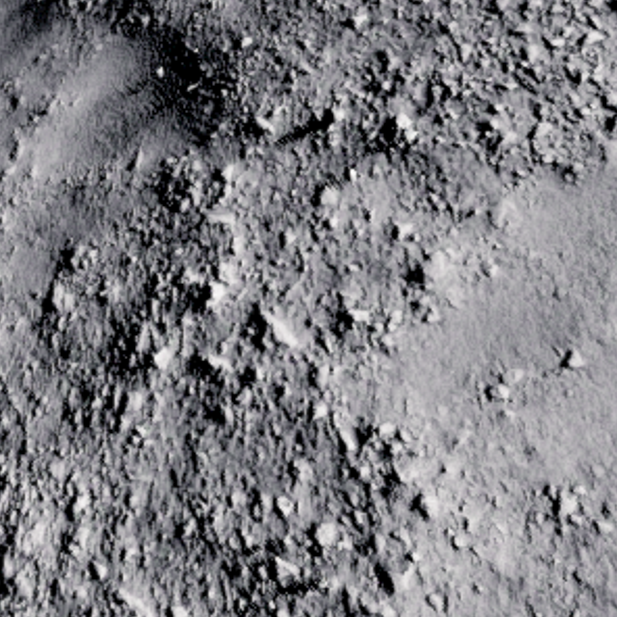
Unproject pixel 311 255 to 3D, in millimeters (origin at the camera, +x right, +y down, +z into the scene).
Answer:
(-5, -178, 2317)

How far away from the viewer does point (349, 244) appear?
2287 mm

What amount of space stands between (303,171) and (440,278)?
2.33 feet

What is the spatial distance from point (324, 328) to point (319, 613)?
0.85 meters

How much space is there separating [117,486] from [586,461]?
4.55 feet

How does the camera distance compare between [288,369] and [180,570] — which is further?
[288,369]

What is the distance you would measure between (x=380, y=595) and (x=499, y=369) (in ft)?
2.26

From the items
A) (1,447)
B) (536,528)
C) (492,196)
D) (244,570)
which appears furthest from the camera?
(1,447)

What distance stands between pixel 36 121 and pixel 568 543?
2986 millimetres

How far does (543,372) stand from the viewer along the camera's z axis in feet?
6.20

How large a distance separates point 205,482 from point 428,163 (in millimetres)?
1291

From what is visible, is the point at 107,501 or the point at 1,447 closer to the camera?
the point at 107,501

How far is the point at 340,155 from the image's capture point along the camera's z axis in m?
2.49

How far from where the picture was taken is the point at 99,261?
2655 millimetres

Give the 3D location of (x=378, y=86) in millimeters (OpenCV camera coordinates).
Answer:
(241, -827, 2590)

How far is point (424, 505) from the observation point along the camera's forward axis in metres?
1.81

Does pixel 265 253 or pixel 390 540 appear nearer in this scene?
pixel 390 540

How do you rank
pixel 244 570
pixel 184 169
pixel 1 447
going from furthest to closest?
pixel 184 169 > pixel 1 447 > pixel 244 570

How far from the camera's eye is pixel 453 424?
189 cm

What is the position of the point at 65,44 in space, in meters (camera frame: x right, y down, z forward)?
(-1.33, -1.42, 3.52)

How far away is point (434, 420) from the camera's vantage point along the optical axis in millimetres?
1910

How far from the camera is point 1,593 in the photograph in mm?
2062

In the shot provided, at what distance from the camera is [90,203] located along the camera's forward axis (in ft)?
9.32
